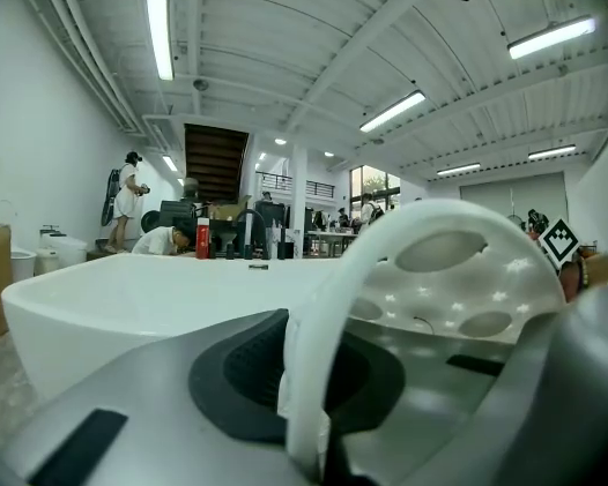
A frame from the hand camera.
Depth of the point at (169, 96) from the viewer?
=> Roughly 67.4 inches from the viewpoint.
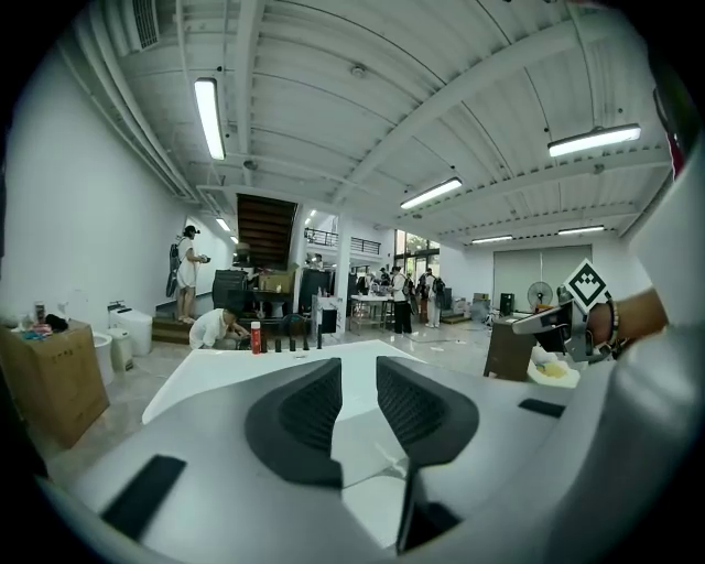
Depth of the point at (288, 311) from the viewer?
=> Roughly 119.3 inches from the viewpoint.
